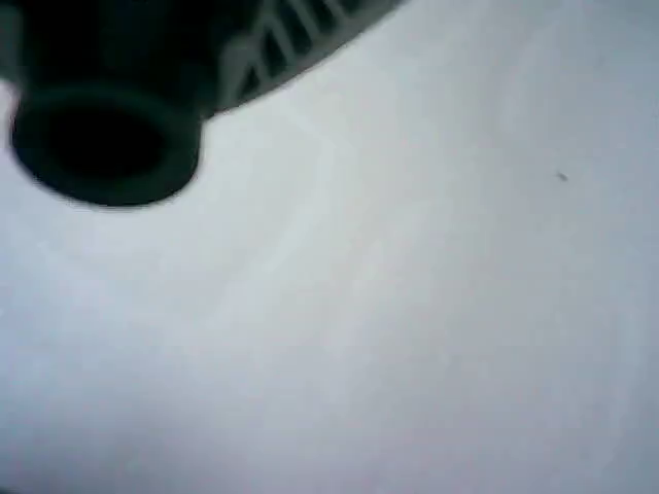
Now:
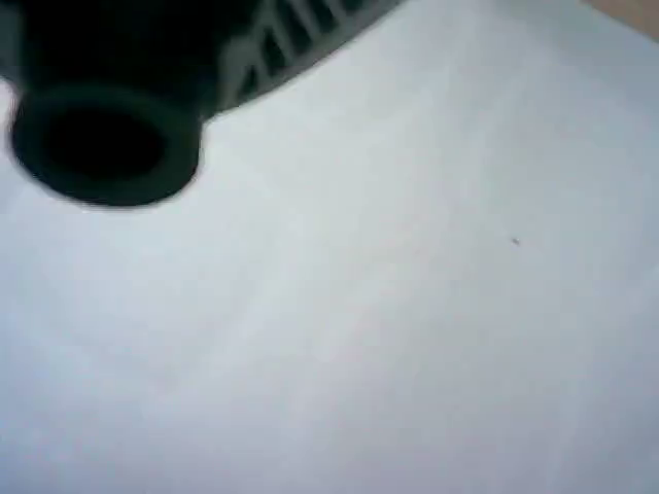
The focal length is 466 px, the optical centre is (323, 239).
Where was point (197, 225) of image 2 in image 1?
[181, 250]
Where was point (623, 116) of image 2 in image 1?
out of view
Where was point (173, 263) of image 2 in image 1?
[157, 289]
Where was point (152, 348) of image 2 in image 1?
[138, 374]
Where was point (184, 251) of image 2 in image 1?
[169, 277]
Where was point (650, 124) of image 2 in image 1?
out of view
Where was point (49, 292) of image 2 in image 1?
[27, 316]
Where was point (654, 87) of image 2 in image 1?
out of view
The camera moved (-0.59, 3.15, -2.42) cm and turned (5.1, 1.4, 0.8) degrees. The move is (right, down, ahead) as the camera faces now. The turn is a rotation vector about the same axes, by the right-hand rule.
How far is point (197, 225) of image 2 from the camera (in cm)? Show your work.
Same point in image 1: (181, 250)
Lens distortion: small
Without the rotation = (181, 250) rotated by (-5.1, -1.4, -0.8) degrees = (168, 294)
Disparity in y = 294 - 225 = 69 px
Pixels from centre = 294 - 239 = 55 px
Depth = (focal length * move down - pixels from centre * move ahead) / disparity = (466 * 3.15 - 55 * (-2.42)) / 69 = (1467.9 - (-133.1)) / 69 = 1601 / 69 = 23.2 cm
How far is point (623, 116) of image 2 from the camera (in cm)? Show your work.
Same point in image 1: out of view, so can't triangulate
Estimated depth ≈ 22.3 cm
